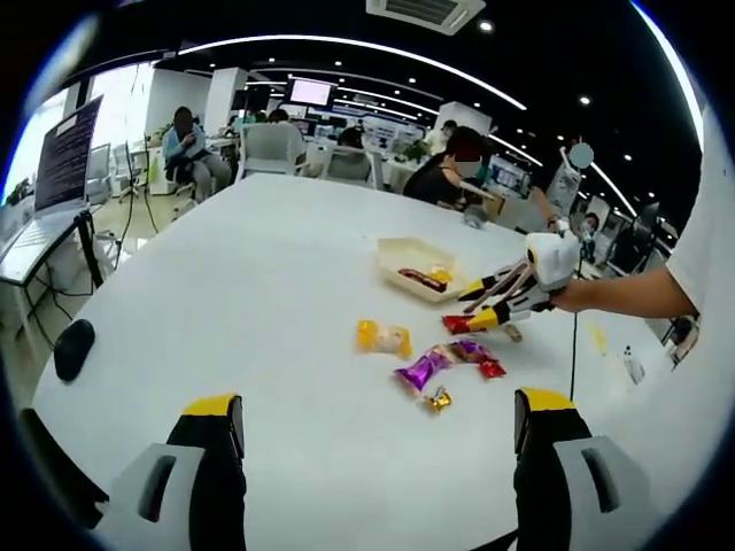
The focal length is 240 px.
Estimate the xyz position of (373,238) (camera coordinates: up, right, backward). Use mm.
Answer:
(107, -1, -589)

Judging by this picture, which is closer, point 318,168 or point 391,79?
point 318,168

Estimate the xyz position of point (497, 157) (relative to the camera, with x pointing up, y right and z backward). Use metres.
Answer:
(2.865, 2.854, -4.573)

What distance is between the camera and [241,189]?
715 millimetres

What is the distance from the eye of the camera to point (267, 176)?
36.40 inches

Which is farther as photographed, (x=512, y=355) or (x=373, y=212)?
(x=373, y=212)

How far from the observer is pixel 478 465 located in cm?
18.4

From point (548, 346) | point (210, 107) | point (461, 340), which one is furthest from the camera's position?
point (210, 107)

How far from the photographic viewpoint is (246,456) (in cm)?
15.0

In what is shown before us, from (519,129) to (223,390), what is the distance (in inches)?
253.23

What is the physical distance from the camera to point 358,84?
15.314ft

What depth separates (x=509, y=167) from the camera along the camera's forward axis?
4.532 m

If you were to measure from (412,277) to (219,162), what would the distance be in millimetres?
2464

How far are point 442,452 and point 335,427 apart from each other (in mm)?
112

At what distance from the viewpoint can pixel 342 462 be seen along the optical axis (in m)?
0.173

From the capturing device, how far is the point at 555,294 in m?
0.286

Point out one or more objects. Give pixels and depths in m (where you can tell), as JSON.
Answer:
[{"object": "black mouse", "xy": [70, 348]}, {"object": "tray", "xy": [402, 247], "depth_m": 0.546}, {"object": "red candy bar", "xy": [457, 325], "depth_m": 0.360}]

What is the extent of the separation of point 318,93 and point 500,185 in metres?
4.289
